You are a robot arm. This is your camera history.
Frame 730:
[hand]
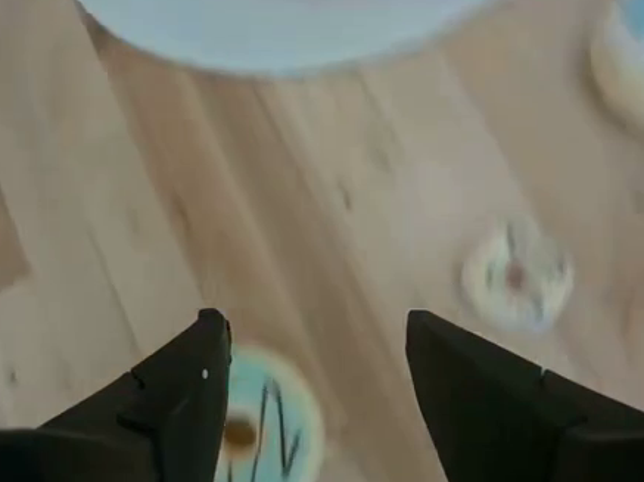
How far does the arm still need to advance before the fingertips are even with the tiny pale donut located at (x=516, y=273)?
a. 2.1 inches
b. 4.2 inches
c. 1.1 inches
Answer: b
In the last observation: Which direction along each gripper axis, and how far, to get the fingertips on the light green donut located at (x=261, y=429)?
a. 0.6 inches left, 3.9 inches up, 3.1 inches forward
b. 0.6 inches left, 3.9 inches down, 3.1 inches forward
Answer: b
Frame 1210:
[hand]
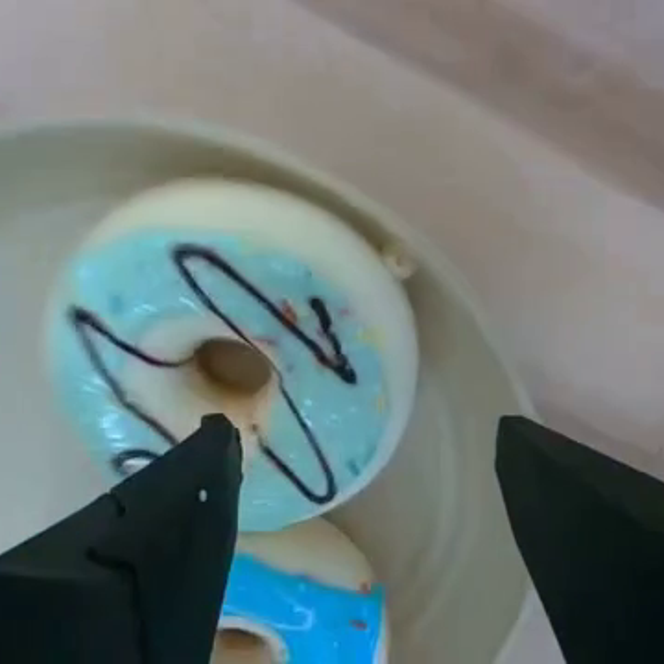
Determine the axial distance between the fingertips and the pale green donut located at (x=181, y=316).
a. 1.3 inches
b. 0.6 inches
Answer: b
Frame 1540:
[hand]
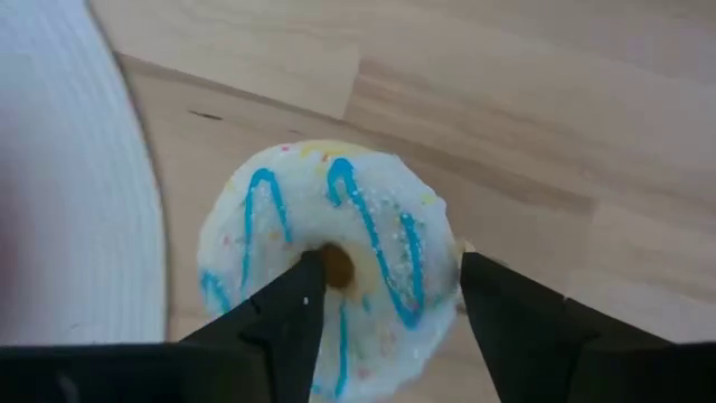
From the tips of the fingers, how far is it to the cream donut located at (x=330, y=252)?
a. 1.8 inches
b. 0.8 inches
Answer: b
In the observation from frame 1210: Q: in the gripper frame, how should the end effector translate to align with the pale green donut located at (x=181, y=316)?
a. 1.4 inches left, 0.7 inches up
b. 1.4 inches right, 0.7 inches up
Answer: a
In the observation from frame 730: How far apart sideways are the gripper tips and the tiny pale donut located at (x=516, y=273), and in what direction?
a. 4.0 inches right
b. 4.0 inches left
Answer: a
